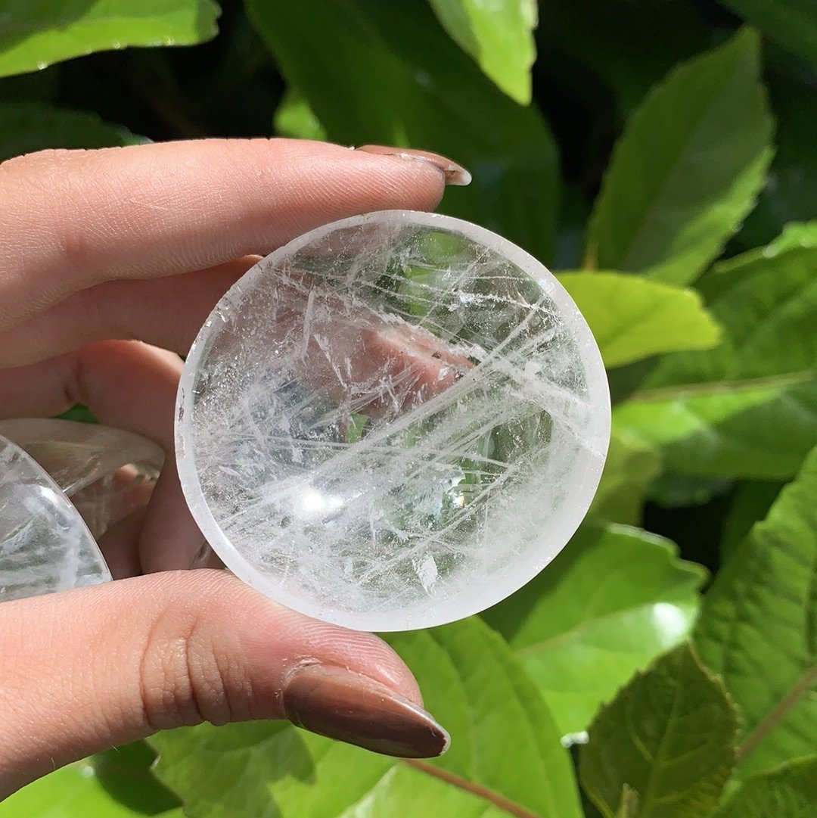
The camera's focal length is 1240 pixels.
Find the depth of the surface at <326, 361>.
175 mm.
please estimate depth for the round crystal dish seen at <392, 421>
Estimated at 174 mm.
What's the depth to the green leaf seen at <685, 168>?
Roughly 240 mm from the viewpoint.
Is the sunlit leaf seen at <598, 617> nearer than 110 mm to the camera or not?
No.
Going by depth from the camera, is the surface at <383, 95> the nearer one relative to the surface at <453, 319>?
No.
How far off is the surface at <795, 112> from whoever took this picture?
It's 270 mm away.
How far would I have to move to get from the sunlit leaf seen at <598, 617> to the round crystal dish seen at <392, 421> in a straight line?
About 77 mm.
